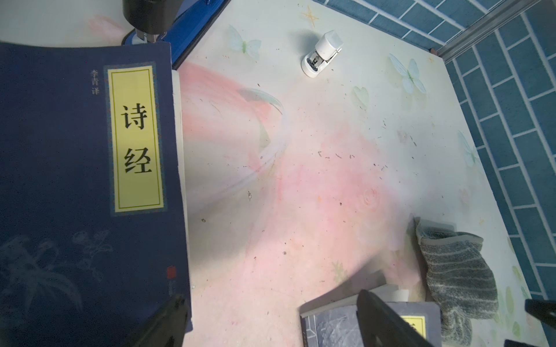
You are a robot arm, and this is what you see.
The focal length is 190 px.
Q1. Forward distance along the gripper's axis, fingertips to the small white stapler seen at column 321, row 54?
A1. 210 millimeters.

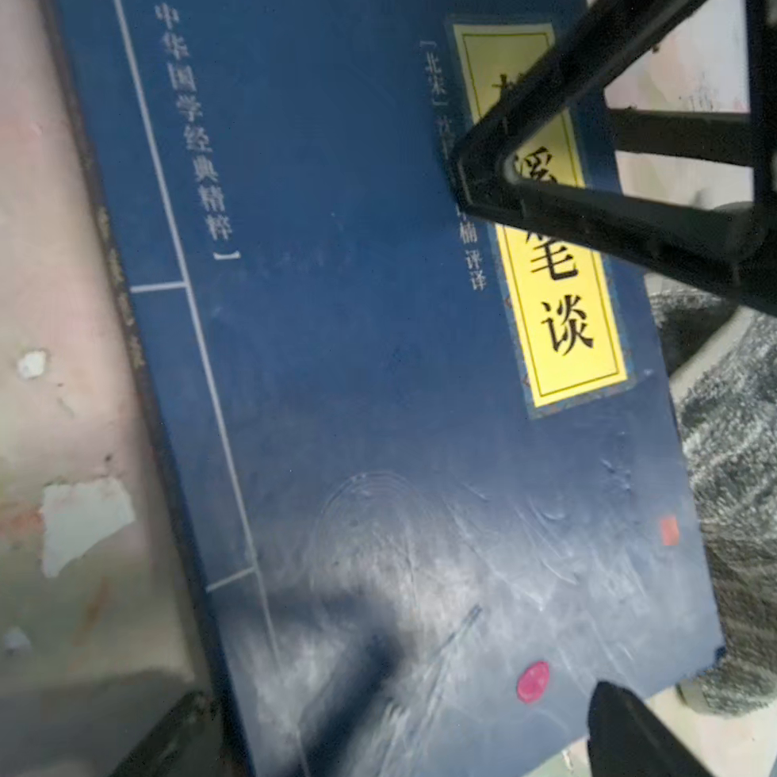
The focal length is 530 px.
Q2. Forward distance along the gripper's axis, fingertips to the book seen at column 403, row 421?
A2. 39 millimeters.

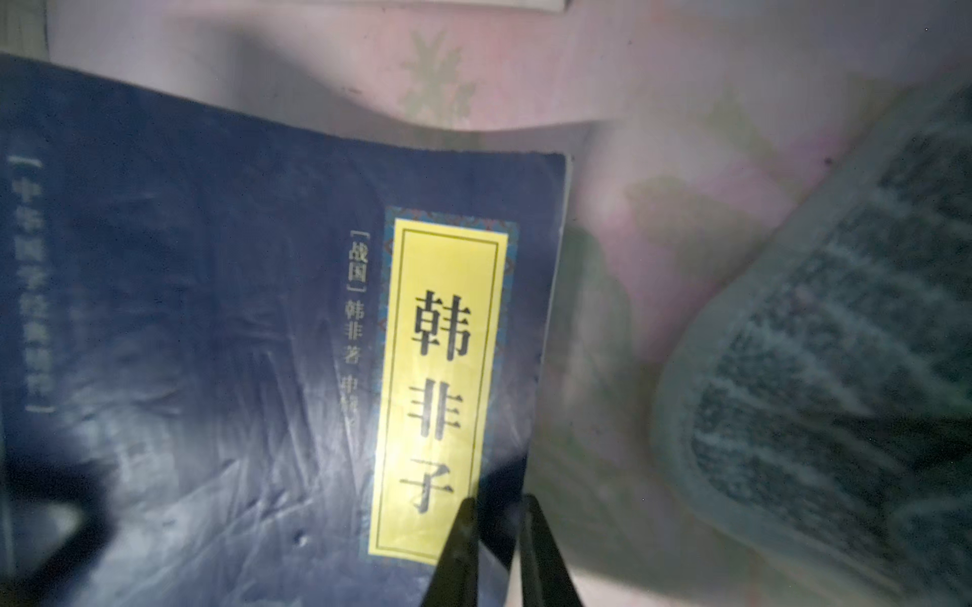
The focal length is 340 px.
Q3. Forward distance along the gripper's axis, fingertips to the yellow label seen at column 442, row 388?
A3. 9 millimeters.

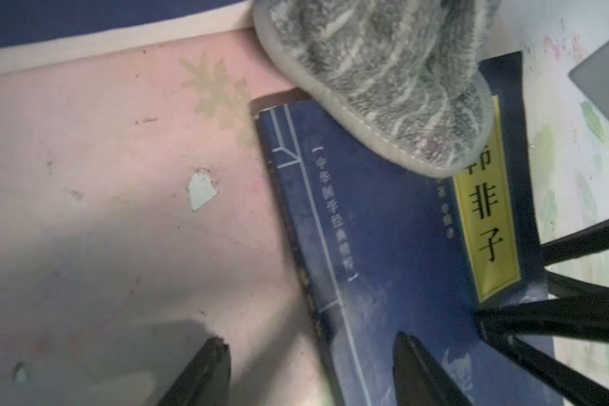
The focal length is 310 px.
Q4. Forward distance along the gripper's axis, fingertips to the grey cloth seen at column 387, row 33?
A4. 41 millimeters.

